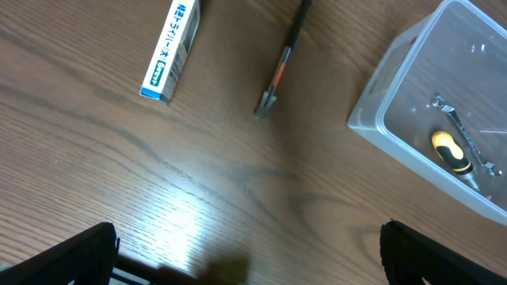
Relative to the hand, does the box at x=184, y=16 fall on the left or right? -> left
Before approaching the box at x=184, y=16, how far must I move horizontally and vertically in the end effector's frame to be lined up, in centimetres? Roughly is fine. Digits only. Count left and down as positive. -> [8, -7]
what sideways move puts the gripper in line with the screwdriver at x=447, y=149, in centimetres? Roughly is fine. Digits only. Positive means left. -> -29
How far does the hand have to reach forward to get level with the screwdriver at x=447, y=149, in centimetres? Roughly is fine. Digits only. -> 27
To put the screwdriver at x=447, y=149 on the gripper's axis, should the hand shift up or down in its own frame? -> down
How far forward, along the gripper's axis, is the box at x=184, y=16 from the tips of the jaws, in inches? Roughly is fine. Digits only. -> 9
